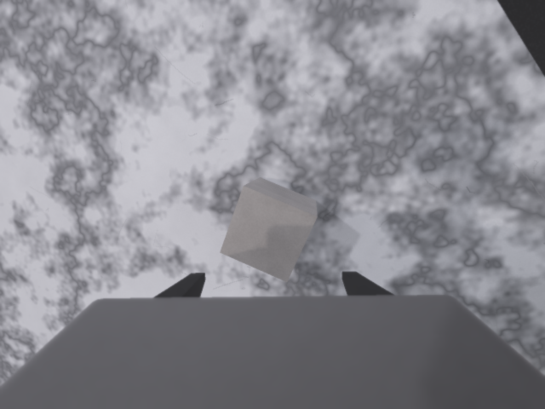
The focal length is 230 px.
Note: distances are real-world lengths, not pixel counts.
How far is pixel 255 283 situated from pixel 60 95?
0.214 metres

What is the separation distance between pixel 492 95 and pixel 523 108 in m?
0.019

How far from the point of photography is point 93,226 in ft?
0.674

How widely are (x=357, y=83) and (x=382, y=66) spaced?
17 millimetres

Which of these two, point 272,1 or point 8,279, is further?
point 8,279

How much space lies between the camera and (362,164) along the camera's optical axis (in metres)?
0.159

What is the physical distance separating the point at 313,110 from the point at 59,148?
20.9 cm

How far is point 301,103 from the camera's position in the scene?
0.156 metres

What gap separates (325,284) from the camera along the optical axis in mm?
182

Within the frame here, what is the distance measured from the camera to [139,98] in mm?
173

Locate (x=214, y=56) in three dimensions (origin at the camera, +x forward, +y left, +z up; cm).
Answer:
(15.9, 4.0, 10.0)

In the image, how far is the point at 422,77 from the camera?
0.467 feet

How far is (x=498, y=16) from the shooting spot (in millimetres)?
130

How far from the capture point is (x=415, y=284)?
171 millimetres

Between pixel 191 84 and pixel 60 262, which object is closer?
pixel 191 84

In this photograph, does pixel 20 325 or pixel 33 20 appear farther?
pixel 20 325

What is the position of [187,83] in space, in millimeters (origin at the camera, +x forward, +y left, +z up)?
(165, 60, 85)

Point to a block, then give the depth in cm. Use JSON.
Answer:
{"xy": [269, 227], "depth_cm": 13.2}
